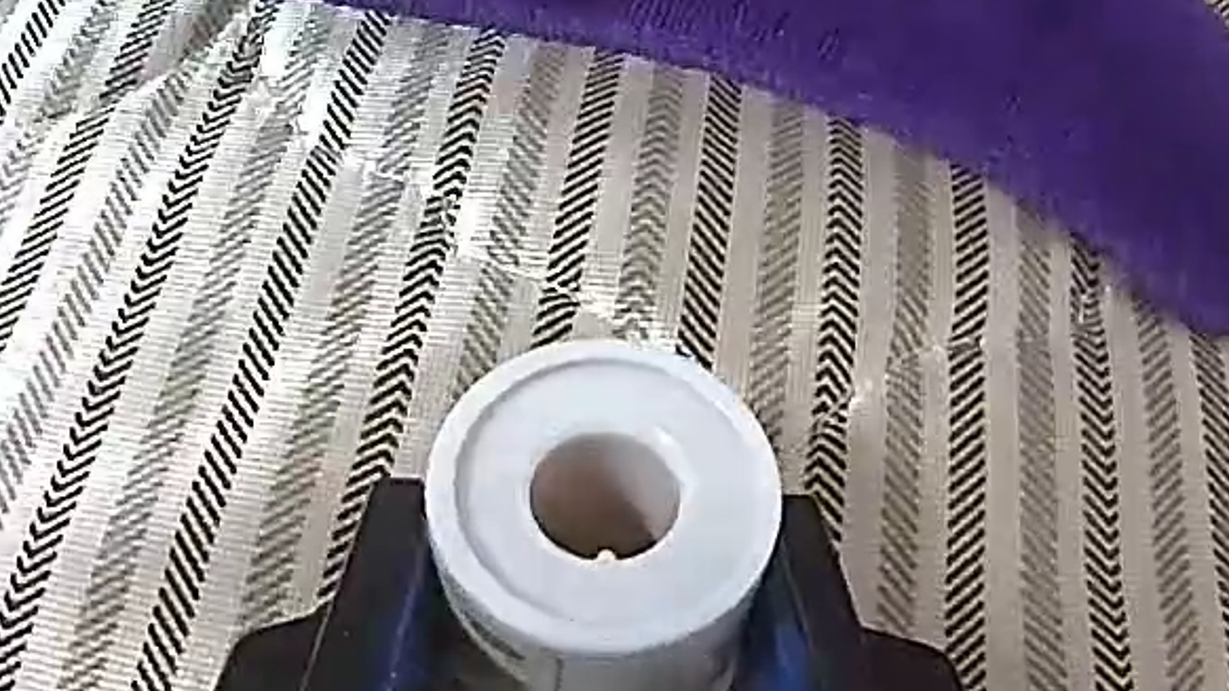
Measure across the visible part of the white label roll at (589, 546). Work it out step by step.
Physical size ≈ 2.7 cm
Edges: (424, 493), (749, 599)
Size in pixels = √((749 − 424)² + (599 − 493)²) = 342 px
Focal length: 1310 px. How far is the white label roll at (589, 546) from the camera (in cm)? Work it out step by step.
Depth = focal length × physical size ÷ size in pixels = 1310 × 2.7 ÷ 342 = 10.3 cm
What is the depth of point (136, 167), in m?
0.15
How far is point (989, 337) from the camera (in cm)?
14.7
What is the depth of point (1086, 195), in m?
0.15
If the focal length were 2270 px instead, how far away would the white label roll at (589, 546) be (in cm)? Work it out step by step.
Depth = focal length × physical size ÷ size in pixels = 2270 × 2.7 ÷ 342 = 17.9 cm
